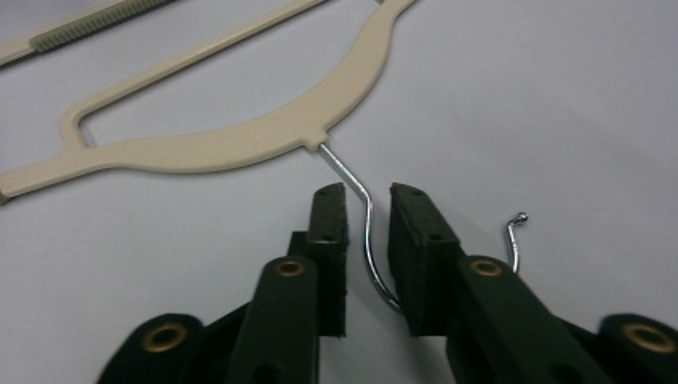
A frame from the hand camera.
<question>What is the distance between the camera and the surface at (416, 117)?</question>
<answer>13.2 cm.</answer>
<question>what is distance of the surface at (336, 218) to the camera</question>
<answer>8.1 cm.</answer>
<question>What's the range from the camera to the surface at (93, 154)?</question>
<answer>12.5 cm.</answer>
<question>Find the depth of the surface at (306, 183).</question>
<answer>12.1 cm.</answer>
<question>Say the depth of the surface at (243, 196).</question>
<answer>11.9 cm.</answer>
